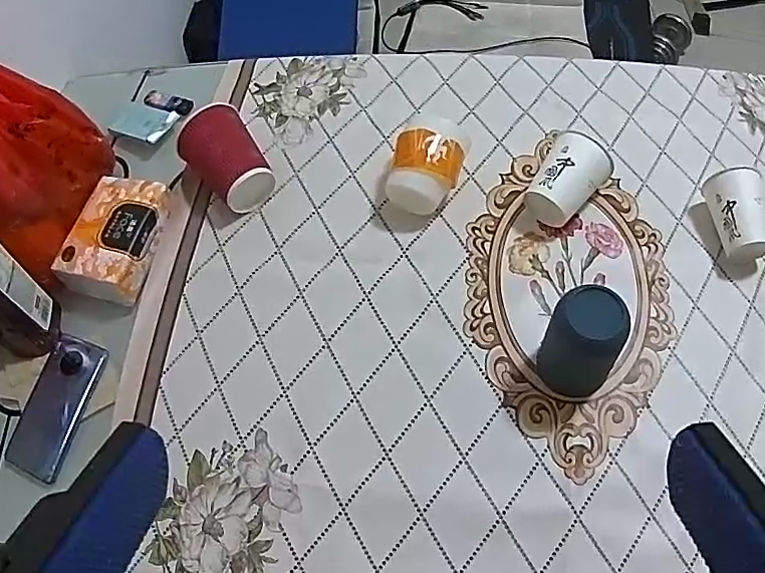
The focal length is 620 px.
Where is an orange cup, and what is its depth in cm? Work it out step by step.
Location: (426, 168)
Edges: (411, 212), (439, 117)
Apparent span = sqrt((439 - 411)^2 + (212 - 117)^2) = 99 px
Physical span: about 10.2 cm
Depth = focal length * physical span / apparent span = 620 * 10.2 / 99 = 63.9 cm
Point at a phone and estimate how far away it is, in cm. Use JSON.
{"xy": [56, 413], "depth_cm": 52.8}
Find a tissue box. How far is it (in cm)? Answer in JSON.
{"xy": [114, 228], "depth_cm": 59.6}
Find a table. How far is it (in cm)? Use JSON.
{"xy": [391, 559], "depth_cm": 45.7}
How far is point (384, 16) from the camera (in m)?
1.487
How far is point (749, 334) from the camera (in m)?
0.550
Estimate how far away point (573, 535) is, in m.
0.459
